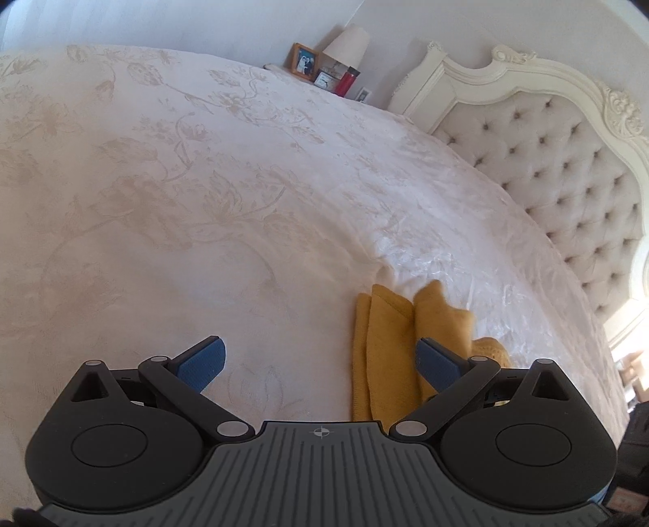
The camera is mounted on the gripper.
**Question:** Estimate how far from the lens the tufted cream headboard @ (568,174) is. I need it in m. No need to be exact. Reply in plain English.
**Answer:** Looking through the camera, the tufted cream headboard @ (568,174) is about 0.92m away.

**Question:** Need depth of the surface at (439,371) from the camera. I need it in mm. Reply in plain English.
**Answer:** Measured from the camera, the surface at (439,371) is 109mm away.

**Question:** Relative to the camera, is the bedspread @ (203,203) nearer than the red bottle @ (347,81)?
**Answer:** Yep

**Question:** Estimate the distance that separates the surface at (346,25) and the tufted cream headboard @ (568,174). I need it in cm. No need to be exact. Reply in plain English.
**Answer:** Going straight from the surface at (346,25) to the tufted cream headboard @ (568,174) covers 137cm.

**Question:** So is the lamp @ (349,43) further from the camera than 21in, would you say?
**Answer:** Yep

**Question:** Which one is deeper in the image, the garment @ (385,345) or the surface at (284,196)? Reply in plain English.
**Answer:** Of the surface at (284,196) and the garment @ (385,345), the one farther from the camera is the surface at (284,196).

